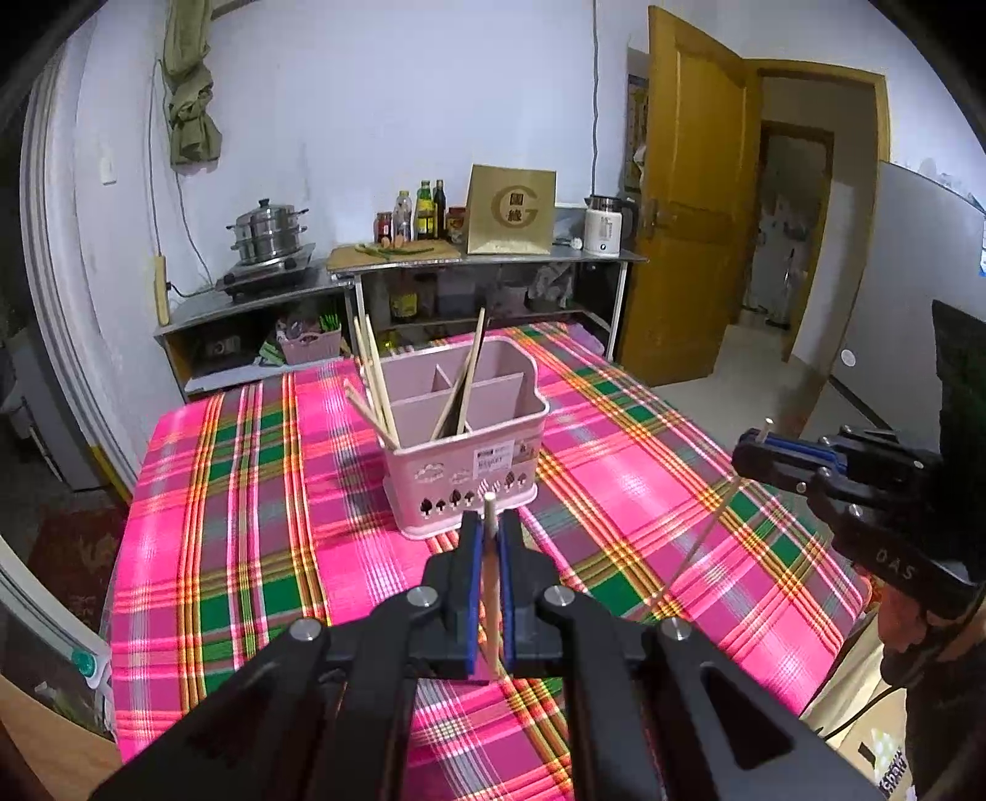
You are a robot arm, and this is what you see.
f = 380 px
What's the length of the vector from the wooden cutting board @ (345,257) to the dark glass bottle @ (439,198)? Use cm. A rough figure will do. 51 cm
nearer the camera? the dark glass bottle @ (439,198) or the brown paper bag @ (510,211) the brown paper bag
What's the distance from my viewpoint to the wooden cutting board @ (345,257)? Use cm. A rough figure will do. 115 cm
